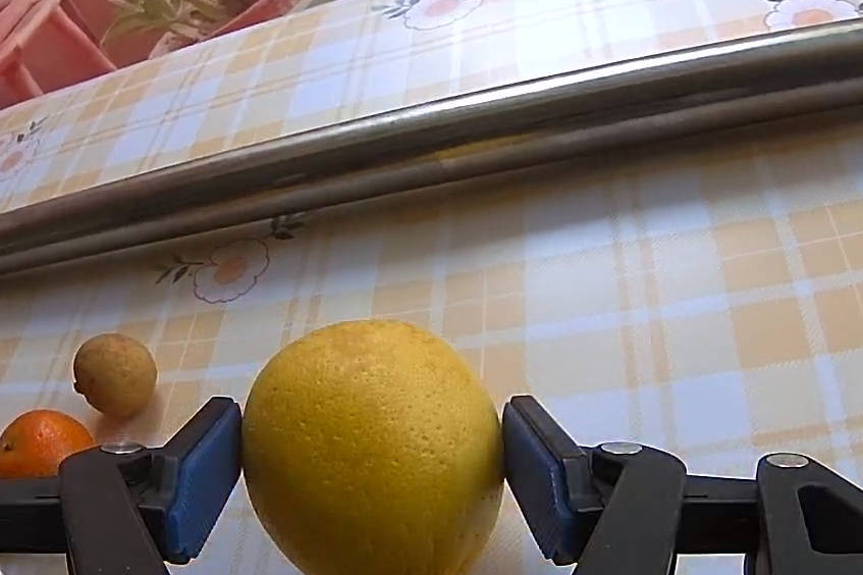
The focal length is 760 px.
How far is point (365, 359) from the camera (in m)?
0.127
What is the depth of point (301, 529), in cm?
11.8
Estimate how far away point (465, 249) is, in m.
0.238
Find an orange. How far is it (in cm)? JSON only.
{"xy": [37, 439], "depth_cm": 21.1}
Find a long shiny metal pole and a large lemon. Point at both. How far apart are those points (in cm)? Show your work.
Long shiny metal pole: pixel (676, 94), depth ≈ 22.0 cm
Large lemon: pixel (370, 435), depth ≈ 11.7 cm
Gap across the image ≈ 12.0 cm
Depth gap = 22.0 - 11.7 = 10.3 cm
Straight-line distance = sqrt(gap across the image^2 + depth gap^2) = sqrt(12.0^2 + 10.3^2) = 15.8 cm
